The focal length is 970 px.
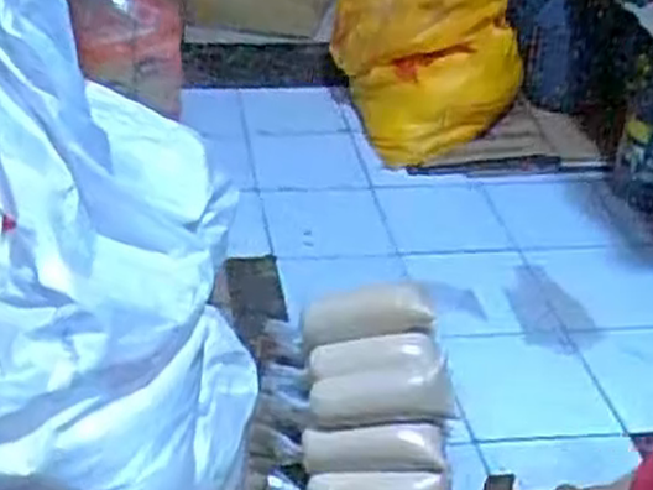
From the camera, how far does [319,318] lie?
1.010m

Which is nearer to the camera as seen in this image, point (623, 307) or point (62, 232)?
point (62, 232)

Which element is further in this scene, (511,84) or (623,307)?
(511,84)

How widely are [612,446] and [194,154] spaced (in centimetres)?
63.4

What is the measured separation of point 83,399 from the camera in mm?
670

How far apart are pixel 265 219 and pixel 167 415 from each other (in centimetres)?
84.5

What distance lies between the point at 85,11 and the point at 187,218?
0.463 meters

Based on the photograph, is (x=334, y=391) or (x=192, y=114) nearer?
(x=334, y=391)

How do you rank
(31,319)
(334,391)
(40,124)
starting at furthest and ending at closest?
1. (334,391)
2. (40,124)
3. (31,319)

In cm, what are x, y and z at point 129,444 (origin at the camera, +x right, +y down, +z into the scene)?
(-14.7, 14.8, 71.2)

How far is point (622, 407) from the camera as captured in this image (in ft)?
4.976

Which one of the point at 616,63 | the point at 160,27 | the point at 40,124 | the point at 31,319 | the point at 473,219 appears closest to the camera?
the point at 31,319

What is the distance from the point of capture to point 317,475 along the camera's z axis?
0.970 m

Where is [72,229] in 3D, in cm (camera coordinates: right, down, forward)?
(-19.2, -1.2, 71.4)

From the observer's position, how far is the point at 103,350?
67.3 cm

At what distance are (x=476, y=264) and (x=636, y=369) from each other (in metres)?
0.280

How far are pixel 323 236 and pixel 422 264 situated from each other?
0.532 ft

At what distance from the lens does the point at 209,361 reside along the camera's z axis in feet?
3.046

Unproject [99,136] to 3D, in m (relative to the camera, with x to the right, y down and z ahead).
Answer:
(-0.189, -0.090, 0.790)

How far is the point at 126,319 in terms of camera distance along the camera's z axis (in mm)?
687

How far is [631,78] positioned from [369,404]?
3.407 ft

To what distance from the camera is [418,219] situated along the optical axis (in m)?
1.661

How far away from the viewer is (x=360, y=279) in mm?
1542
